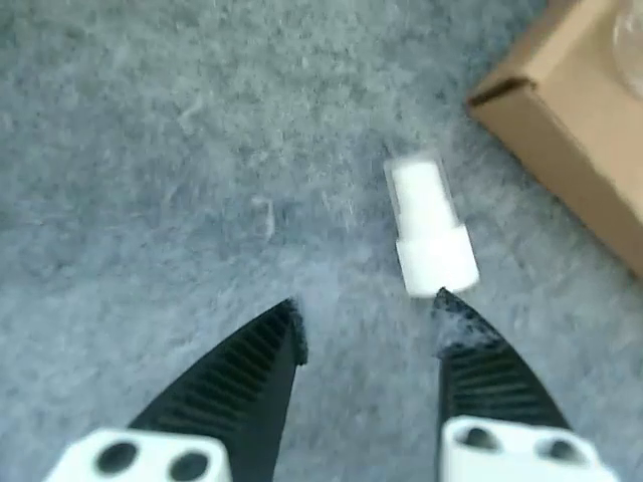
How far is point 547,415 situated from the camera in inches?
3.55

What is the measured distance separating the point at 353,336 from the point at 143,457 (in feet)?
0.313

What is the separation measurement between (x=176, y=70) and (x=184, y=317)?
83mm

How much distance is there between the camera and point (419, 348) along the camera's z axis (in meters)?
0.162

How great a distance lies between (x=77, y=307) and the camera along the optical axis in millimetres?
156

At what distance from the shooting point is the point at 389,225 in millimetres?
156

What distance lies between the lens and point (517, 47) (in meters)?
0.141

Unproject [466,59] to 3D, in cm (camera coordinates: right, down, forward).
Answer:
(4.8, -5.9, 15.0)

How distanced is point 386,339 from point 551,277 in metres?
0.062

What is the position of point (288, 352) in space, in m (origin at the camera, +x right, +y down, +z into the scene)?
(-0.009, 0.030, 0.120)

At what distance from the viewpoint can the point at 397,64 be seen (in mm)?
150

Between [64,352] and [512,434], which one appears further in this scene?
[64,352]

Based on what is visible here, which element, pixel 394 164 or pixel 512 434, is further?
pixel 394 164

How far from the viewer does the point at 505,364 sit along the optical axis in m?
0.104

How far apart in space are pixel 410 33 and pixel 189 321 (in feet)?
0.401

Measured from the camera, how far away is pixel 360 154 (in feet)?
0.502

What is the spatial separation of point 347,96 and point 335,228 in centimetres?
4.4

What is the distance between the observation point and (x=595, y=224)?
5.79 inches

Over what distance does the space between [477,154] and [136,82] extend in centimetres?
11.5

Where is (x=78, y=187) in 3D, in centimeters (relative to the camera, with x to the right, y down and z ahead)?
(-8.1, -1.7, 15.2)

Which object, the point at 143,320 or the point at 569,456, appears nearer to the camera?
the point at 569,456
